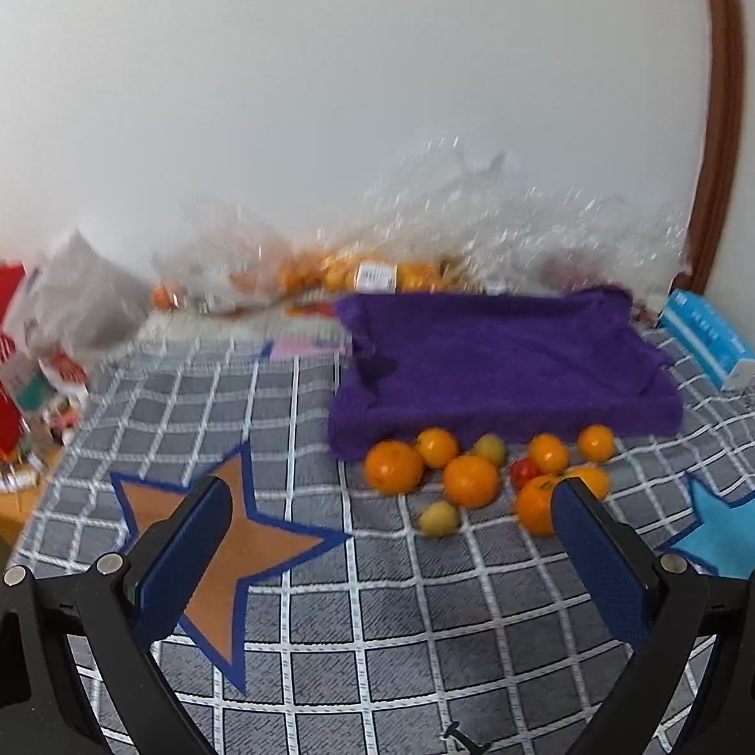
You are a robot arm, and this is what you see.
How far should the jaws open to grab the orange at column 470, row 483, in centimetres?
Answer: About 4.1 centimeters
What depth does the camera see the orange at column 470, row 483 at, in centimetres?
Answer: About 25.9 centimeters
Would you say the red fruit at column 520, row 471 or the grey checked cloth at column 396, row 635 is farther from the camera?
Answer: The red fruit
